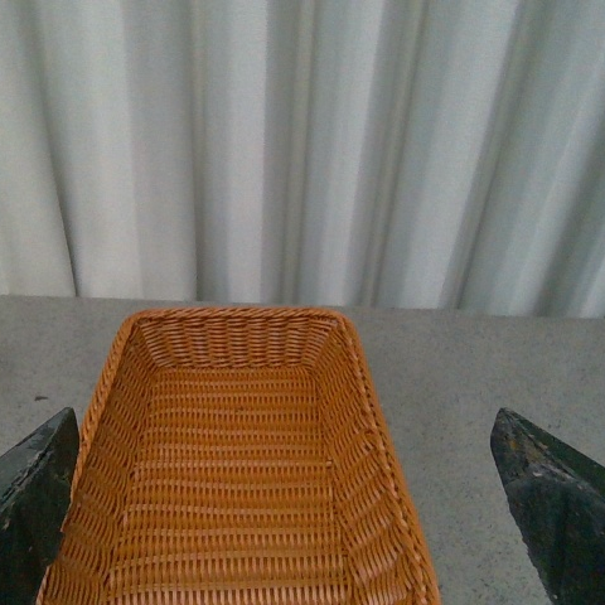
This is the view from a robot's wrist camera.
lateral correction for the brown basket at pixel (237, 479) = Left: 0.6 cm
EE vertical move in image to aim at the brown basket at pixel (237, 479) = Down
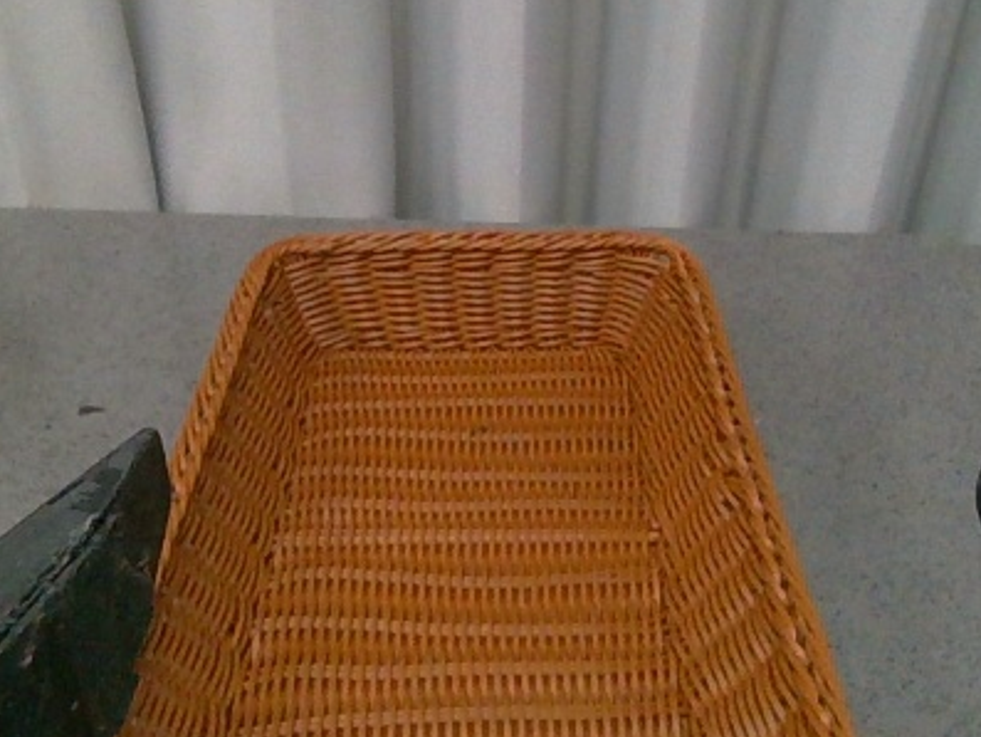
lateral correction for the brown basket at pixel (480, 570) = Left: 0.6 cm
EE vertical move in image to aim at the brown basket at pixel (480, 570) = Down
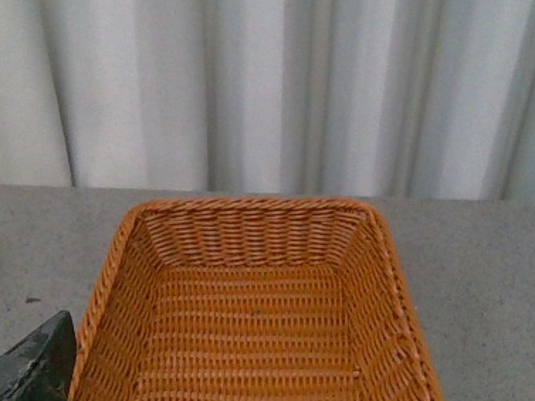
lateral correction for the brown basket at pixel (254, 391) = Left: 0.6 cm
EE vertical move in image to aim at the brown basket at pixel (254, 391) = Down
